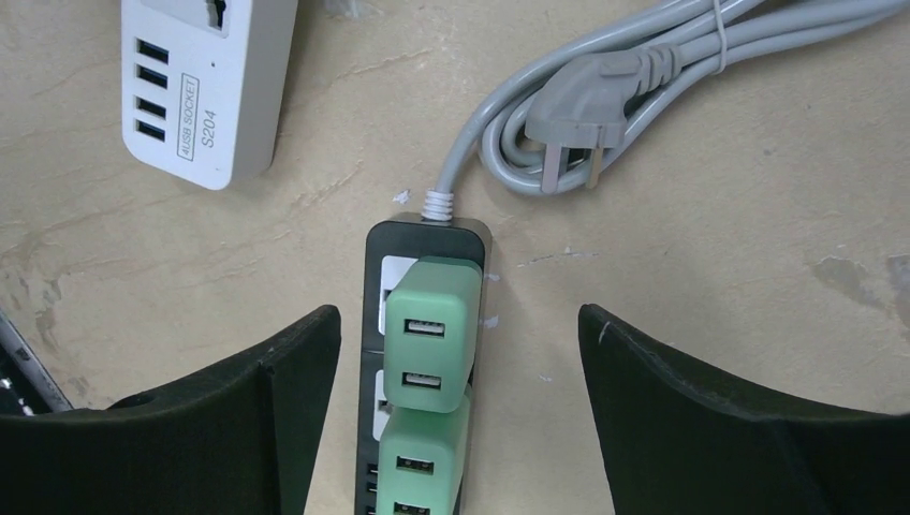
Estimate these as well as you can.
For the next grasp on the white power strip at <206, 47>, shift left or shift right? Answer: left
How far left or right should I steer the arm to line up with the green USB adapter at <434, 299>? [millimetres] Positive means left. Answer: +7
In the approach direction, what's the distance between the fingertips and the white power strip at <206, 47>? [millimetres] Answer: 86
